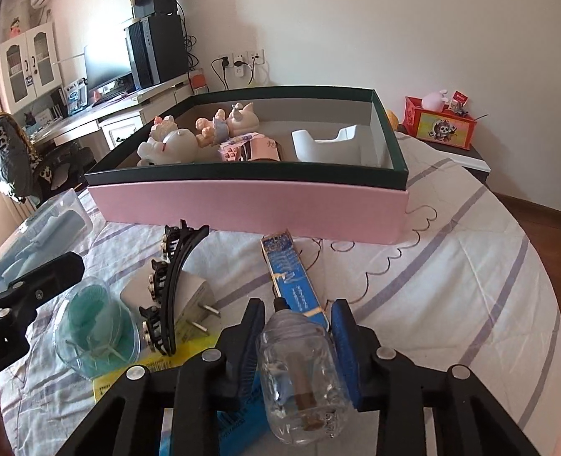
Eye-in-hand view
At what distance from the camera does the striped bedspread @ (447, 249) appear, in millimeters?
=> That's 158 millimeters.
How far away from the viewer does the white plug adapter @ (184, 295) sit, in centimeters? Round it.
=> About 13 centimeters from the camera.
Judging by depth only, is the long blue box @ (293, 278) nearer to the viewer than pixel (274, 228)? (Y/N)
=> Y
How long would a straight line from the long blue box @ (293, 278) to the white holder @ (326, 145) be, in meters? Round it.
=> Roughly 0.10 meters.
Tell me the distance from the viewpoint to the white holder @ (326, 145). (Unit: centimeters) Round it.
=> Maybe 18 centimeters.
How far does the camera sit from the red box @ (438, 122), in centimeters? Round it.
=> 92 centimeters.
